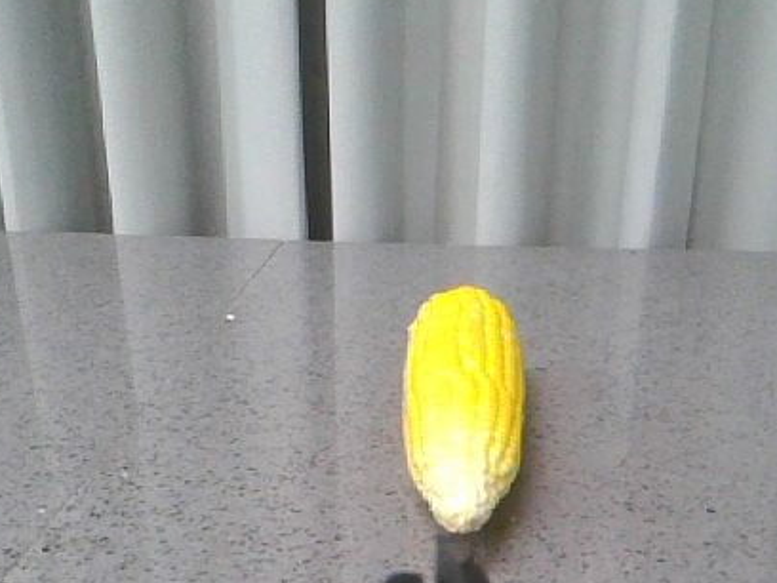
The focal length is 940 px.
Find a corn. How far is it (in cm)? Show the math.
Position in the image: (463, 381)
Opposite edges: (404, 409), (522, 409)
Apparent size = 522 - 404 = 118 px
Actual size ≈ 4.4 cm
Depth = focal length × actual size / apparent size = 940 × 4.4 / 118 = 35.1 cm
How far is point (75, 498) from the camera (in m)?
0.347
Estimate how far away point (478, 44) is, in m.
0.687
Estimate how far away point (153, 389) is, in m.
0.448
